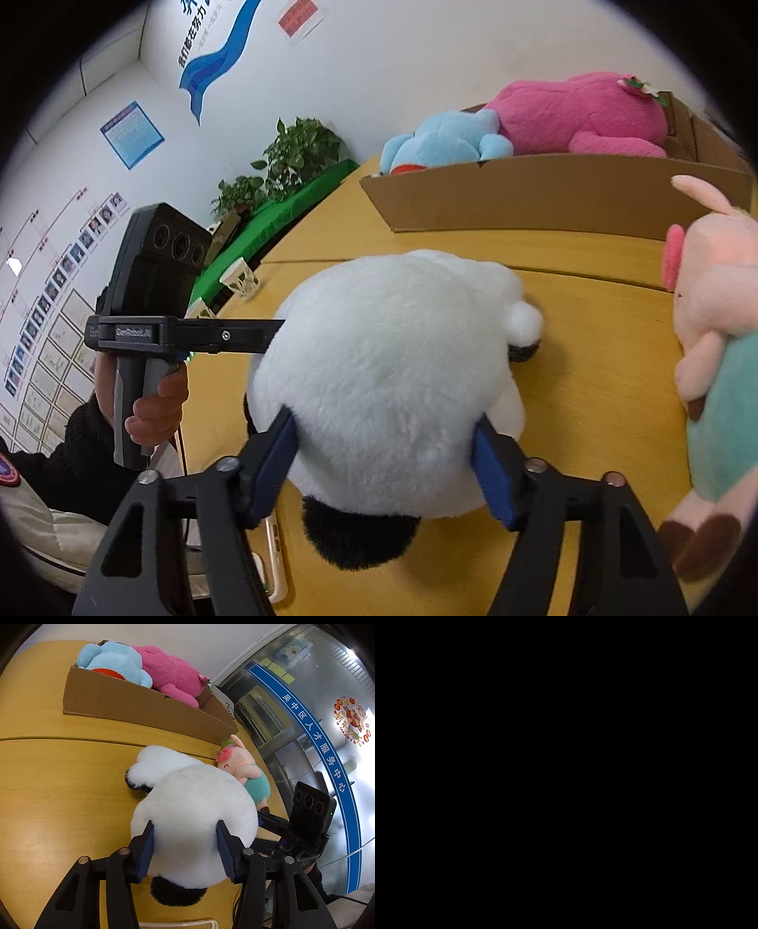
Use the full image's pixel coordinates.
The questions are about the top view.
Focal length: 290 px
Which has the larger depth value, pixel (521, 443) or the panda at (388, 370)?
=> Pixel (521, 443)
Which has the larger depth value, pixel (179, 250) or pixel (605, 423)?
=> Pixel (179, 250)
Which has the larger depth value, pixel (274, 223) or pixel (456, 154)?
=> Pixel (274, 223)
